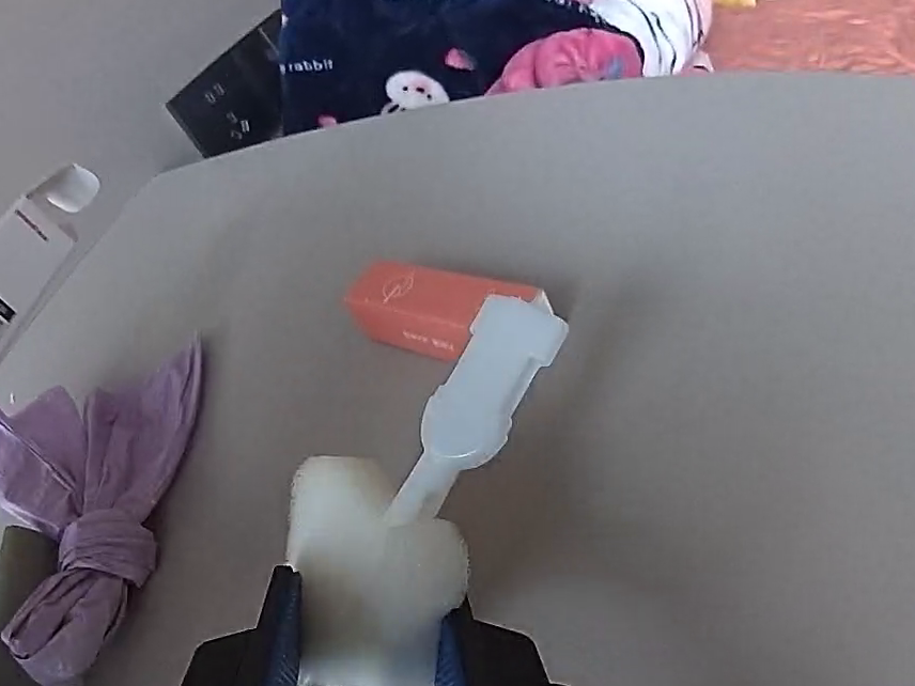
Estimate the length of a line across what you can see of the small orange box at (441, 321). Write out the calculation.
Physical span ≈ 2.5 cm
Edge pixels: (435, 357), (451, 272)
Apparent span = √((451 - 435)² + (357 - 272)²) = 86 px
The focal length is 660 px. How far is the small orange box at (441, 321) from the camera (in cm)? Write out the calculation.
Depth = focal length × physical span / apparent span = 660 × 2.5 / 86 = 19.2 cm
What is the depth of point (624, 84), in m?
0.239
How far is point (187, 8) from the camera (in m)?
0.449
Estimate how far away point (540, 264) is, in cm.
19.8
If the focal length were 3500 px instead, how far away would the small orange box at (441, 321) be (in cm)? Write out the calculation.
Depth = focal length × physical span / apparent span = 3500 × 2.5 / 86 = 101.7 cm
